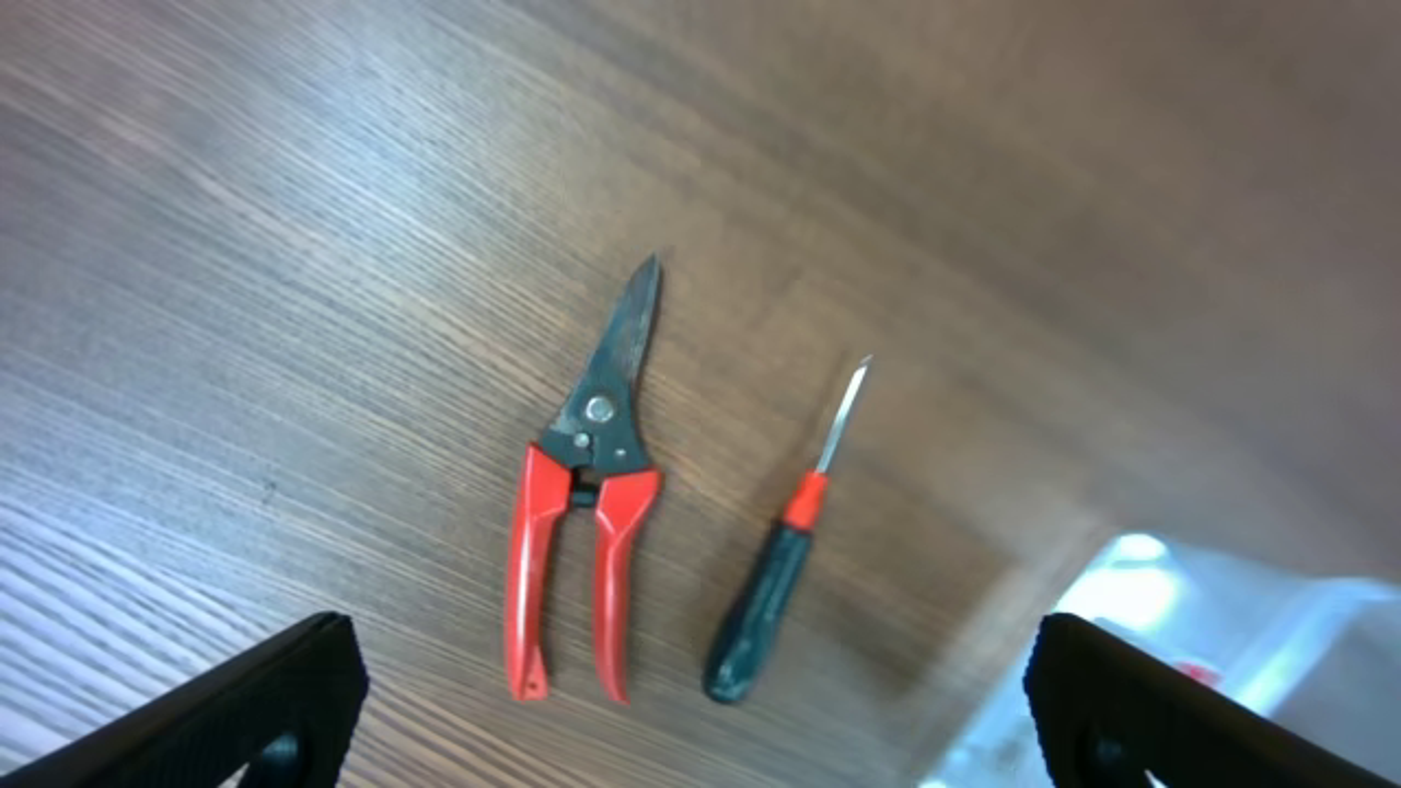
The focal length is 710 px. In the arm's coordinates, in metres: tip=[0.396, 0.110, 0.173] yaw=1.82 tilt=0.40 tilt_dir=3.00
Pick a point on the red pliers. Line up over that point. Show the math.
Red pliers: at (592, 469)
Going straight down, the gripper lands at: (626, 444)
Gap right in the picture ≈ -0.012 m
Gap up in the picture ≈ -0.010 m
Picture right, in the arm's axes = (cos(yaw), sin(yaw)) = (cos(1.82), sin(1.82)) = (-0.247, 0.969)
Picture up, in the arm's axes = (-sin(yaw), cos(yaw)) = (-0.969, -0.247)
Move = gap right × picture right + gap up × picture up = -0.012 × (-0.247, 0.969) + (-0.010) × (-0.969, -0.247) = (0.013, -0.009) m
Target = tip + move = (0.396, 0.110) + (0.013, -0.009) = (0.409, 0.101) m
Length of the move = √(0.013² + (-0.009)²) = 0.016 m
Lined up before the move (within 0.02 m)? 0.016 < 0.02, so yes
